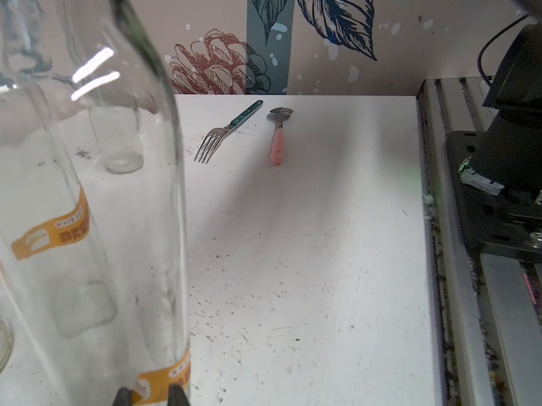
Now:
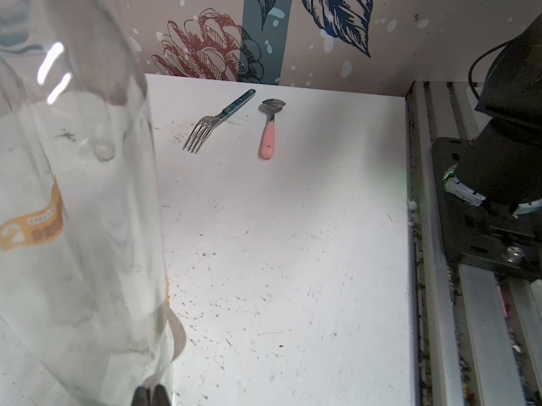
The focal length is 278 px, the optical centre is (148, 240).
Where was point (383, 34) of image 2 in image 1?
[387, 37]
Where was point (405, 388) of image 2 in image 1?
[428, 377]
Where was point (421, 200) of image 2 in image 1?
[437, 194]
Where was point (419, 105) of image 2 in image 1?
[432, 103]
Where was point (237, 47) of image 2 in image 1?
[243, 62]
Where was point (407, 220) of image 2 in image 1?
[423, 214]
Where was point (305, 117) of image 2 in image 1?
[313, 122]
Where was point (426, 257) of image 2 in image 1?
[446, 249]
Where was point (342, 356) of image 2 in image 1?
[360, 347]
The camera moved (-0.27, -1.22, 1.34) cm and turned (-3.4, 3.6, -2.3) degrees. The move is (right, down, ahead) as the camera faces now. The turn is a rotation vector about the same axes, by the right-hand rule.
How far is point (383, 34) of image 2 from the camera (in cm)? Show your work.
Same point in image 1: (387, 37)
Lens distortion: small, but non-square pixels can throw off triangulation
Depth ~ 45.9 cm
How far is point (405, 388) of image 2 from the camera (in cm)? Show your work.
Same point in image 1: (428, 377)
Lens distortion: small, but non-square pixels can throw off triangulation
Depth ~ 18.4 cm
